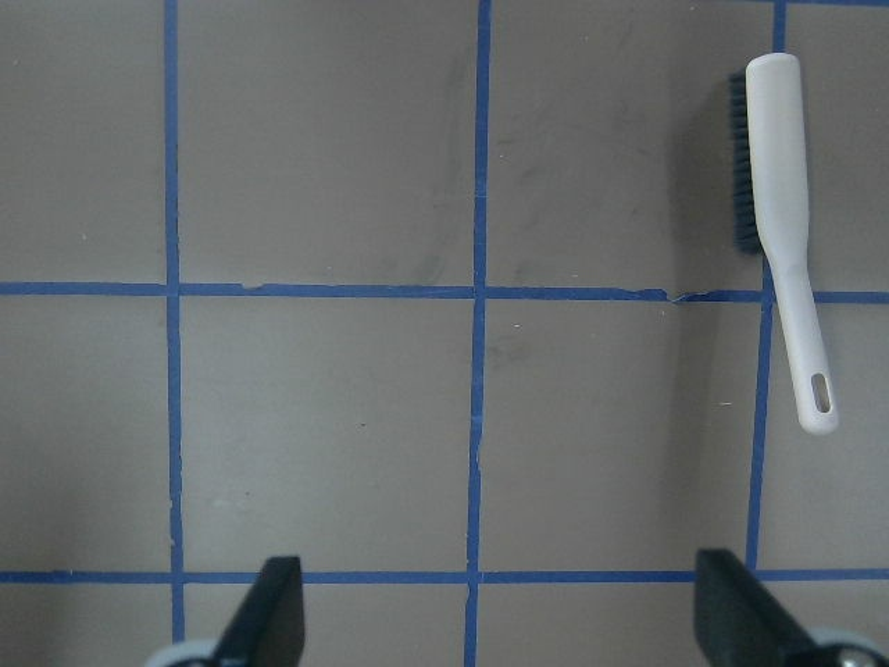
Robot, how far are your fingertips from the handle at x=813, y=385? Tell me briefly.
=> Right now, the handle at x=813, y=385 is 39.0 cm from the gripper tips.
